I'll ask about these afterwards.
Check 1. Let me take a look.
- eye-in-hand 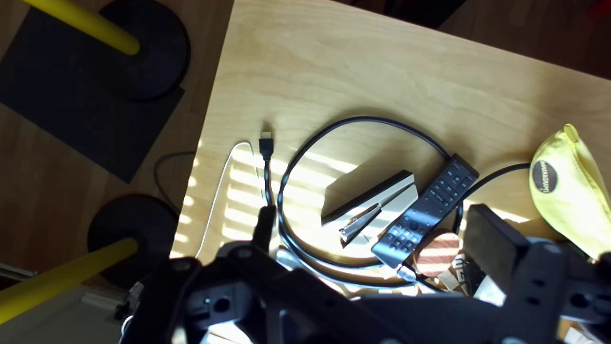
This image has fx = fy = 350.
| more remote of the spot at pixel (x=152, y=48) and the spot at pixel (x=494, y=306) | spot at pixel (x=152, y=48) |
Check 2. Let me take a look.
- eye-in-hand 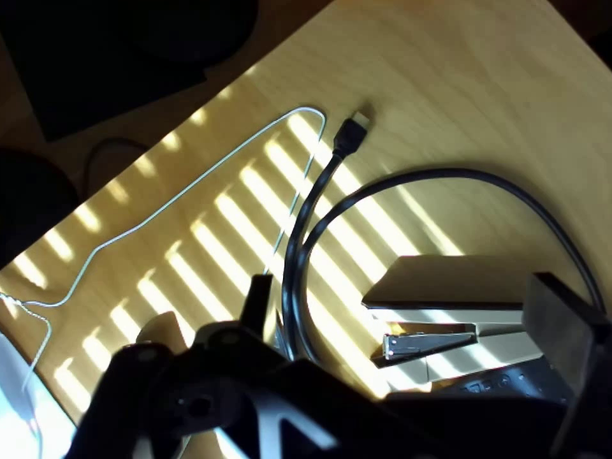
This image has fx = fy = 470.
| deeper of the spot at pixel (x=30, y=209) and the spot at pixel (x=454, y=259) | spot at pixel (x=30, y=209) |
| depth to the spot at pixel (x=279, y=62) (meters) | 0.380 |
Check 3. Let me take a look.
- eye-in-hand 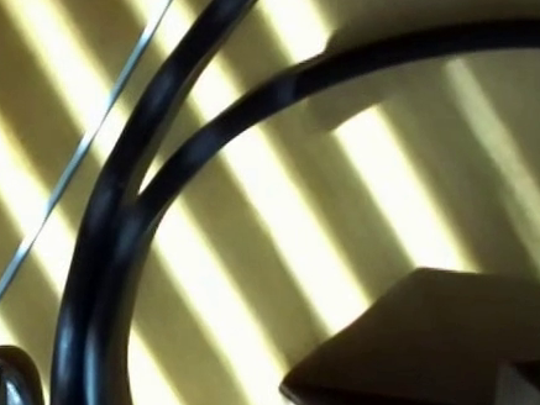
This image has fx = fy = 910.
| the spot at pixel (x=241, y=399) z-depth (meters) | 0.243 |
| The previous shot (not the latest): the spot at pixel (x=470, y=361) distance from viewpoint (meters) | 0.333 |
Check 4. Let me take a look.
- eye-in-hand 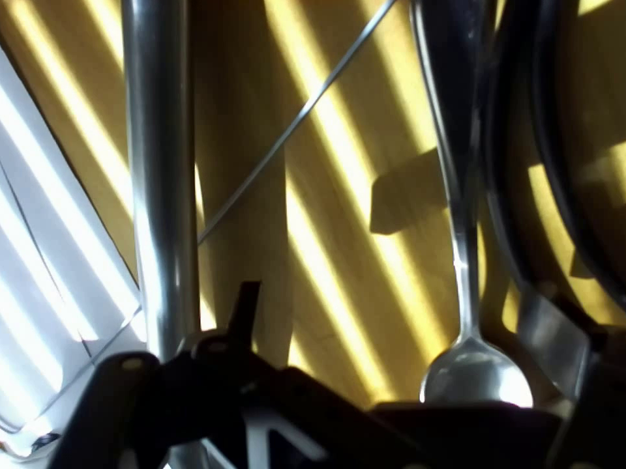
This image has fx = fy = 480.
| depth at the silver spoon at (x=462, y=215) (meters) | 0.168 |
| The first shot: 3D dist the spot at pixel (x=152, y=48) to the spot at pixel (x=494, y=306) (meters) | 1.312 |
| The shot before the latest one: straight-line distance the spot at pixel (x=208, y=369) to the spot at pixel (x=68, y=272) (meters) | 0.046 |
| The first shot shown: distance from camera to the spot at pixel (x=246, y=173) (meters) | 0.501 |
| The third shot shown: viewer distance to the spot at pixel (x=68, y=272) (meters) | 0.232 |
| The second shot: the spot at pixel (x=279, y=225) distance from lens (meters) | 0.365 |
